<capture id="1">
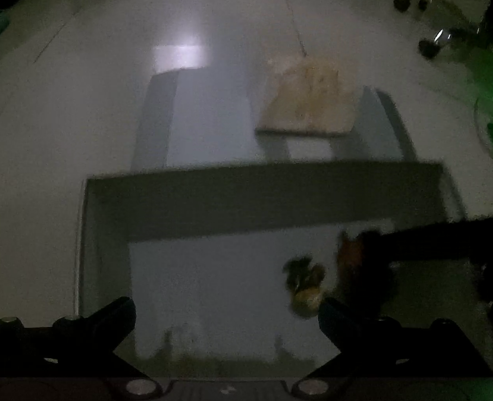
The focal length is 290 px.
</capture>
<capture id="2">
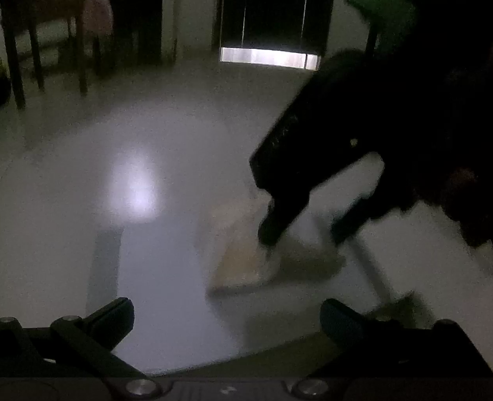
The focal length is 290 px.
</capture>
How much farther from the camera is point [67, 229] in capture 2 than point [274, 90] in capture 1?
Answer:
68 millimeters.
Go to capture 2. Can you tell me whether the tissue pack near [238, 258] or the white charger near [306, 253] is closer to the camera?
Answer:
The tissue pack.
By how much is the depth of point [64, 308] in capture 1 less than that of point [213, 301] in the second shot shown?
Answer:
81 millimeters.
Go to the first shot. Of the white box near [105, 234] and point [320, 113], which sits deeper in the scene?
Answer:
Point [320, 113].
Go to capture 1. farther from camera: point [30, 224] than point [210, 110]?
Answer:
No.
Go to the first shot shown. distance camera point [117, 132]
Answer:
388 millimeters.
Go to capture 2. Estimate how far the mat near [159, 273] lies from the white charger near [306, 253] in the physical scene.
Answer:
220 millimeters.
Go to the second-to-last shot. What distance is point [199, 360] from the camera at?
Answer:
270 millimeters.
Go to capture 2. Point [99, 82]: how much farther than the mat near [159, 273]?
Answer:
750 millimeters.
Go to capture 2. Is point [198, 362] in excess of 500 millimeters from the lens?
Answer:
No.
